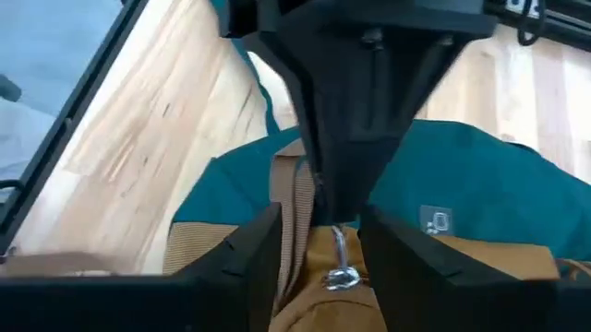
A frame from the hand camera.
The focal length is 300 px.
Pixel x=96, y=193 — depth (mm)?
Approx. 243 millimetres.
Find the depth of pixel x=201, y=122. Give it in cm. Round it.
Approx. 28 centimetres.
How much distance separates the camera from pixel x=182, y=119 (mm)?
Approx. 275 millimetres.
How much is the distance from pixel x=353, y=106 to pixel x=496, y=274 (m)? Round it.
Approx. 0.06 metres.
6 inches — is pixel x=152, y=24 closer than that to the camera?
No.
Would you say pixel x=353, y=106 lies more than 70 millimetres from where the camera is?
Yes.
